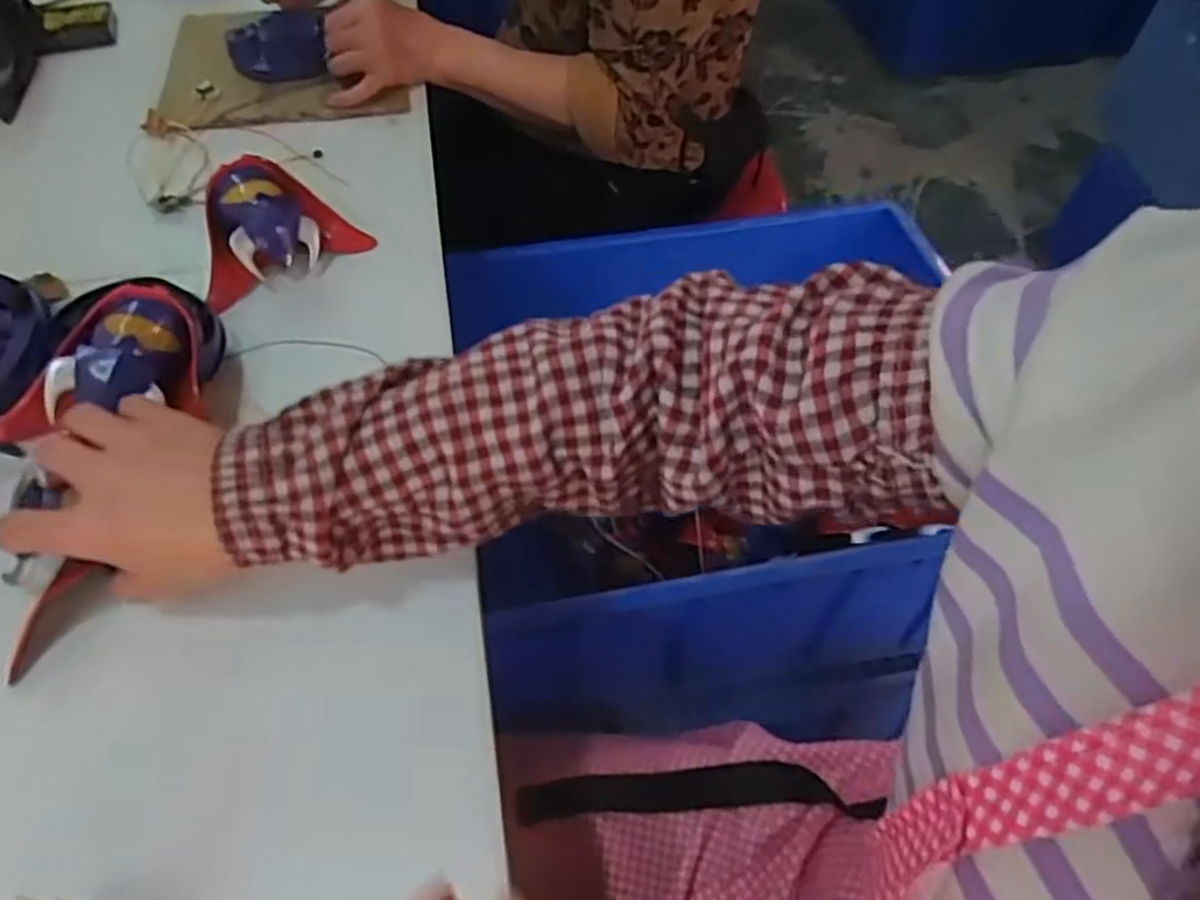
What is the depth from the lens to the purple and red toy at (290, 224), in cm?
59.3
